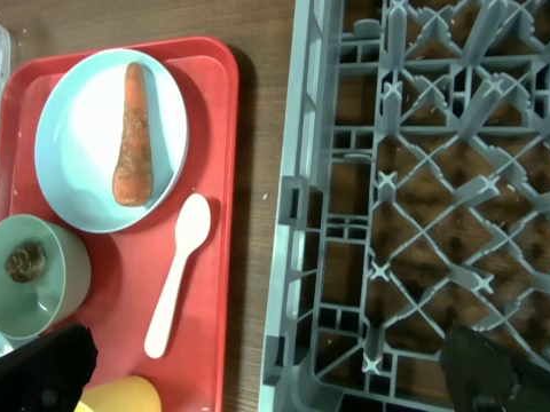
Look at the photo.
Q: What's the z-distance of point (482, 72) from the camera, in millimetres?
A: 271 millimetres
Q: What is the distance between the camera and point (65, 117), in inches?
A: 15.4 inches
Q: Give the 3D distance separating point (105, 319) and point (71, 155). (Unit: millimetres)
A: 178 millimetres
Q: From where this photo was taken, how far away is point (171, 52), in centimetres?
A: 36.8 centimetres
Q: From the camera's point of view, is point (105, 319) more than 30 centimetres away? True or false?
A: true
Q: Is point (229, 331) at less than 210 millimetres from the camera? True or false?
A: false
